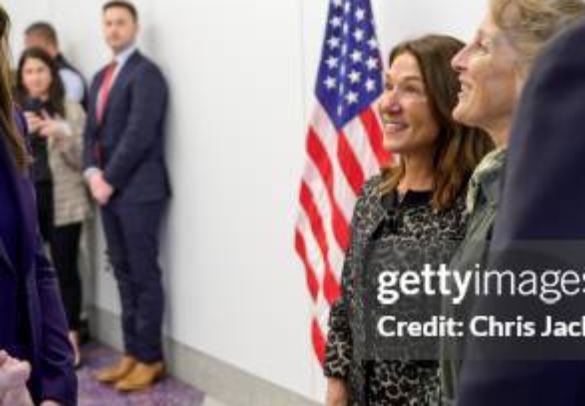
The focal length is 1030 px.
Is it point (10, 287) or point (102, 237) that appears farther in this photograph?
point (102, 237)

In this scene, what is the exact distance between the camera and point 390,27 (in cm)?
344

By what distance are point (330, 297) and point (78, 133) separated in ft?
7.64

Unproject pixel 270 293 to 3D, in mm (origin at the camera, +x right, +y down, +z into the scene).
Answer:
(-90, 362, 4172)

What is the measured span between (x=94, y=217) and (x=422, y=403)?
3682 millimetres

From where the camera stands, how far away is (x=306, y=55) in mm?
3823

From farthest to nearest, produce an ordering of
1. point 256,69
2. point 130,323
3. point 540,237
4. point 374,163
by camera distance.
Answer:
1. point 130,323
2. point 256,69
3. point 374,163
4. point 540,237

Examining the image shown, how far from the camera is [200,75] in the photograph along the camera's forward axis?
4.47 m

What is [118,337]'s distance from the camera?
17.7 feet

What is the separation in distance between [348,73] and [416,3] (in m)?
0.32

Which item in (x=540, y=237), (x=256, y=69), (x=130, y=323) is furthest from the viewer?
(x=130, y=323)

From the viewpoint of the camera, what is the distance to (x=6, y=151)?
2.01 m

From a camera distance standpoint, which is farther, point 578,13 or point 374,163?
point 374,163

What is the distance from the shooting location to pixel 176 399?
4596mm

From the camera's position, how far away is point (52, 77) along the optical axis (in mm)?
5201

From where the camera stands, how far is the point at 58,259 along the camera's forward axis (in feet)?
17.4

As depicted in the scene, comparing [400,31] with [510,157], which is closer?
[510,157]

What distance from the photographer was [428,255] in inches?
81.4

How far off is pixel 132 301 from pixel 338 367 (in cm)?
277

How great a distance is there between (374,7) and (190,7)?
123 cm

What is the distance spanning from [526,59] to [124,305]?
3.42 metres

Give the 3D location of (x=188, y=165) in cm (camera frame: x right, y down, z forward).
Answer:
(-47, -17, 462)

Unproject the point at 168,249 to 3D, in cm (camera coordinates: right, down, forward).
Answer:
(-59, 22, 485)
